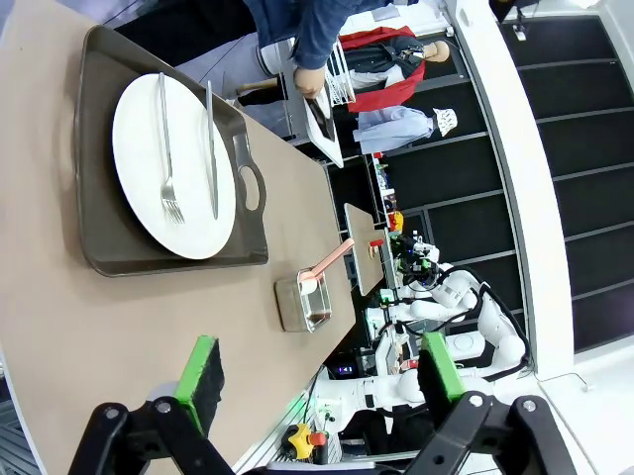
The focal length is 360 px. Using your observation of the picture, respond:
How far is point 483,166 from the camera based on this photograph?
14.502ft

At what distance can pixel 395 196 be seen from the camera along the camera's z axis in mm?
4908

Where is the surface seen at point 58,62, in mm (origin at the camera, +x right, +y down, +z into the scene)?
(-268, -189, 273)

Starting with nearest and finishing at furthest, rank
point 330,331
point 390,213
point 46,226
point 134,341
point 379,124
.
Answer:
1. point 46,226
2. point 134,341
3. point 330,331
4. point 379,124
5. point 390,213

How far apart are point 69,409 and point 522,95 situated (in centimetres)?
501.9

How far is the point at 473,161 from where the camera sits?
176.33 inches

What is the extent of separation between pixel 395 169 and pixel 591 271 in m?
3.017

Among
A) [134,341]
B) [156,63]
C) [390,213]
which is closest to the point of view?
[134,341]

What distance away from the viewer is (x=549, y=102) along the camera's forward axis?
12.106 feet

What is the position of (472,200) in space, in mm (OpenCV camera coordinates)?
(2104, -579, 4521)

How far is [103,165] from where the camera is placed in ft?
1.079

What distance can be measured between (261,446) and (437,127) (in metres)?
2.984

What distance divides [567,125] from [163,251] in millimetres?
4892

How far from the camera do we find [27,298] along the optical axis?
221 mm

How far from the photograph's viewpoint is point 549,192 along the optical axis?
3.736 metres

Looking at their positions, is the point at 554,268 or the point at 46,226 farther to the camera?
the point at 554,268

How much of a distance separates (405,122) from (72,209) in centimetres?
298.2

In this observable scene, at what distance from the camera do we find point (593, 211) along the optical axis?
3.518 meters

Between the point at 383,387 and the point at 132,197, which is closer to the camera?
the point at 132,197

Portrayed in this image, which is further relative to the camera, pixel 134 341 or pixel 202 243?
pixel 202 243

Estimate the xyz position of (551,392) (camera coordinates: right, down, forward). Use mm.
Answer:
(2632, 1668, 3175)

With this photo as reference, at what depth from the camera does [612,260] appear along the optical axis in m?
3.430

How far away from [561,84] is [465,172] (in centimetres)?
187.9
